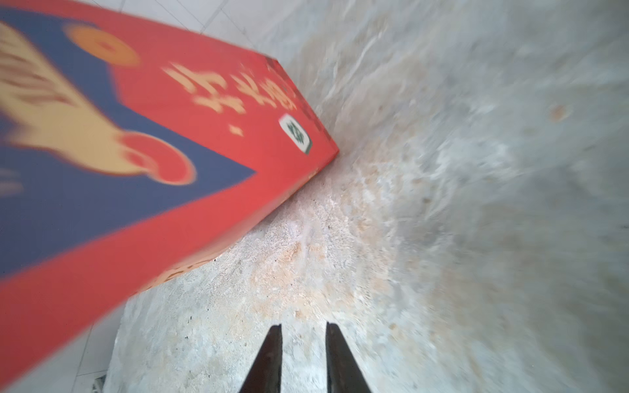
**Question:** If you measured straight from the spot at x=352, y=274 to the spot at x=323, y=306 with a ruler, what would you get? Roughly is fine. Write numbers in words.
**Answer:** four centimetres

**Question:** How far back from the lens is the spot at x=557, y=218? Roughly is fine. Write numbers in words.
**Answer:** thirteen centimetres

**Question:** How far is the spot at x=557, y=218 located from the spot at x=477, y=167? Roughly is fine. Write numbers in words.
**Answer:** five centimetres

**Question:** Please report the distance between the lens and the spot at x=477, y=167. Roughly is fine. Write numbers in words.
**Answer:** sixteen centimetres

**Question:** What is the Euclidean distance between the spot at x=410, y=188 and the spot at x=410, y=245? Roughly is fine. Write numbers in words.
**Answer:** four centimetres

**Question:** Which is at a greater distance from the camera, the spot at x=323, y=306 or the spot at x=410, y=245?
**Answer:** the spot at x=323, y=306

